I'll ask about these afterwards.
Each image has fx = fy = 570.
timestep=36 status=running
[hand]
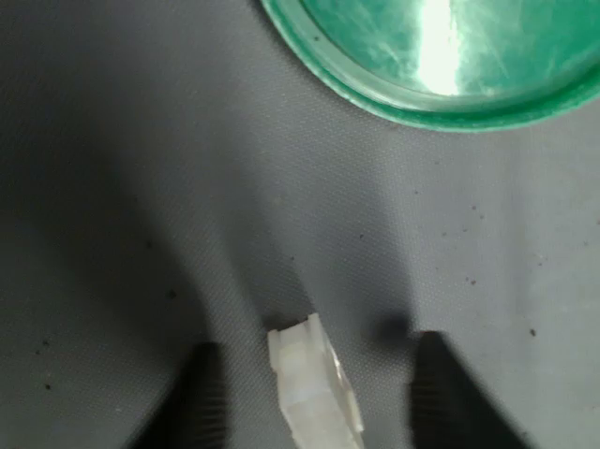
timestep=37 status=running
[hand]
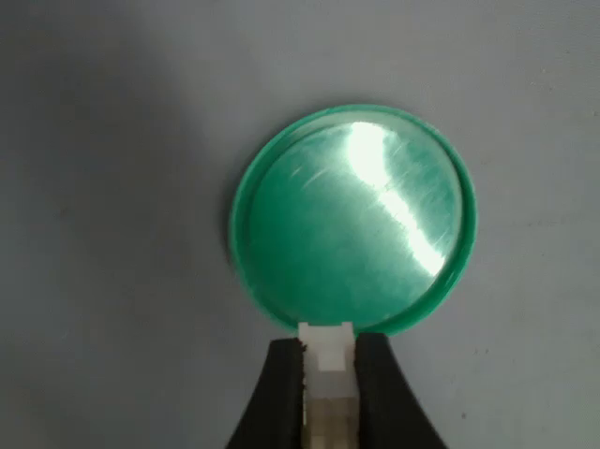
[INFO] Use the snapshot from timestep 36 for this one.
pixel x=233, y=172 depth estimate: 11.2 cm.
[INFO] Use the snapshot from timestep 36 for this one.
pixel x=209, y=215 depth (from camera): 11.5 cm.
